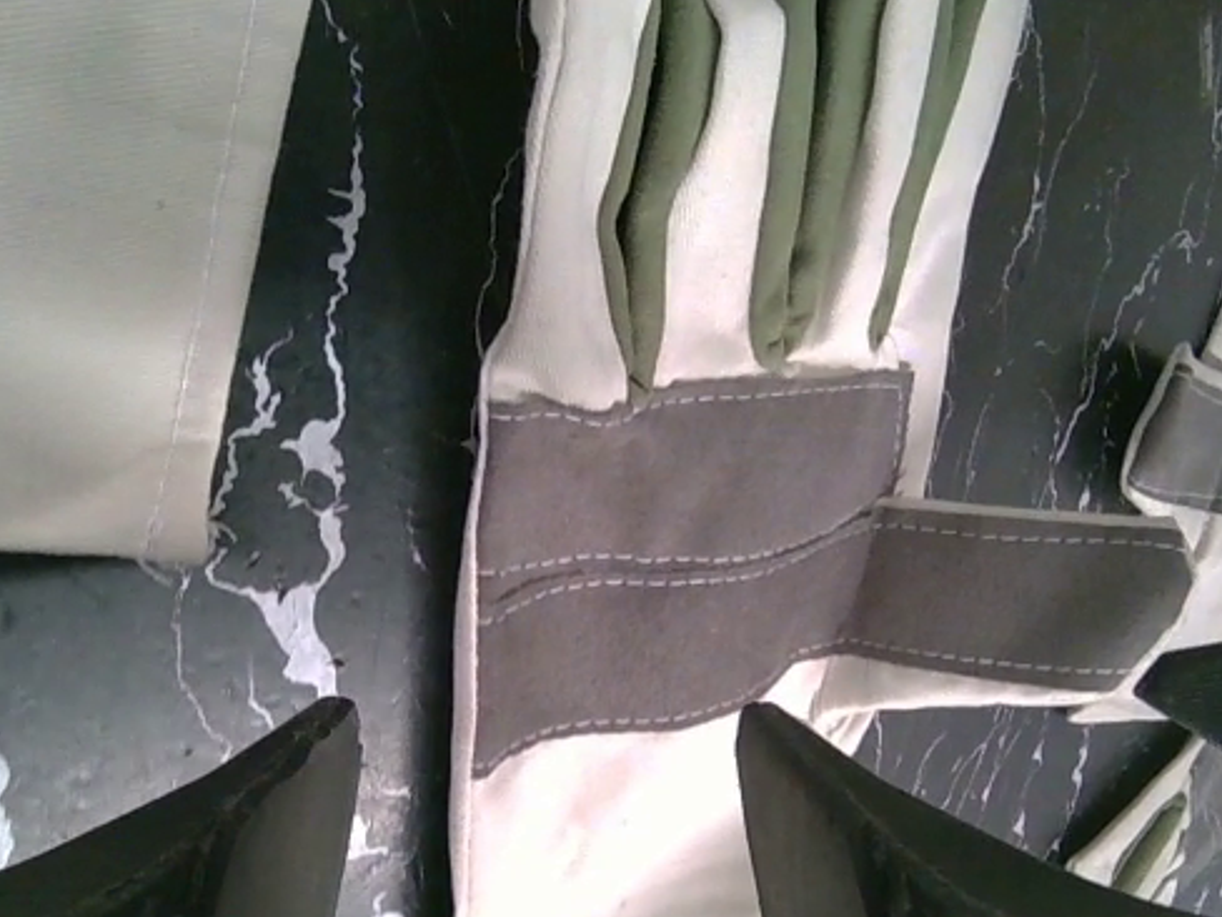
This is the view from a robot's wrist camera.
[request] Where along the depth axis is the glove at (702, 537), counting from the camera?
[a] 200 millimetres
[b] 407 millimetres
[c] 830 millimetres
[reply] [a] 200 millimetres
[request] I'd like to know the width of the grey strip at (724, 474).
[a] 23 millimetres
[b] 38 millimetres
[reply] [b] 38 millimetres
[request] How far does the camera sit from the grey strip at (724, 474)?
[a] 397 millimetres
[b] 197 millimetres
[c] 98 millimetres
[d] 49 millimetres
[reply] [b] 197 millimetres
